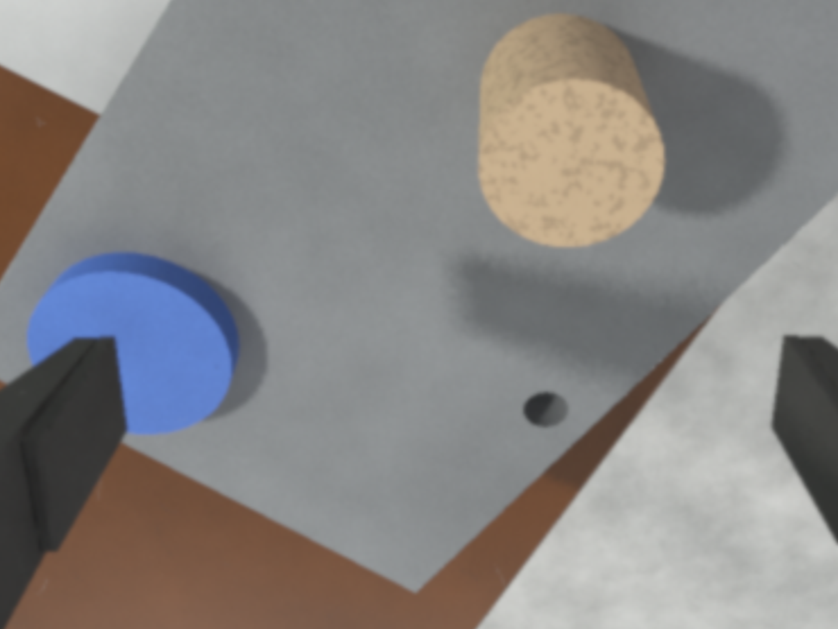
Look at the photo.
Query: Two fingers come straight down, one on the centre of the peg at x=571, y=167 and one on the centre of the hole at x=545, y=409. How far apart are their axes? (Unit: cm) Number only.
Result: 7
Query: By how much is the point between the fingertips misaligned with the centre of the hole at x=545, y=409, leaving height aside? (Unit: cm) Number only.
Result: 6
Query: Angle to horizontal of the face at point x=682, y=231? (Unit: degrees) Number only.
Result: 0
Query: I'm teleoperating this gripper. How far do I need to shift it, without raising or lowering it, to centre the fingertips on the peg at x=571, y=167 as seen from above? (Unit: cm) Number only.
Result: 3
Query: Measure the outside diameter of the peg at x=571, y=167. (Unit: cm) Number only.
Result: 3
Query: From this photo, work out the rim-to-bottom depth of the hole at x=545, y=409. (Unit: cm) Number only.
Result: 1
